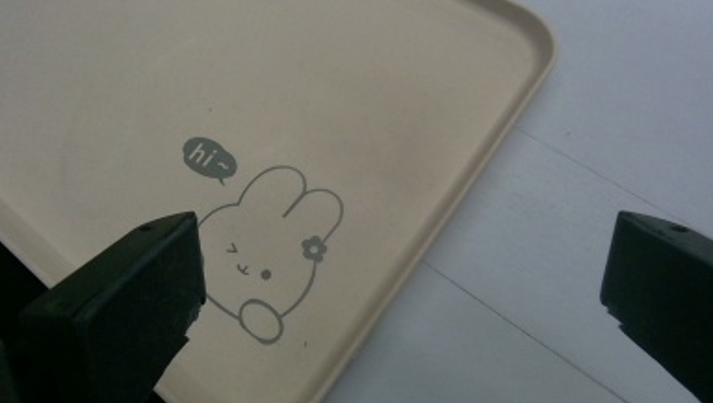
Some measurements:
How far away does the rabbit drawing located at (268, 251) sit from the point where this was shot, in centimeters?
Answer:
Close to 18.2 cm.
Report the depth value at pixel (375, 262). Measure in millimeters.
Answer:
That's 179 mm.
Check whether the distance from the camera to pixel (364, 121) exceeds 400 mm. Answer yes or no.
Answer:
no
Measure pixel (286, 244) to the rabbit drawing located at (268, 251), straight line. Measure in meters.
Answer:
Looks like 0.009 m.
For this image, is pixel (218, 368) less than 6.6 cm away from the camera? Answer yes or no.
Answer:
no
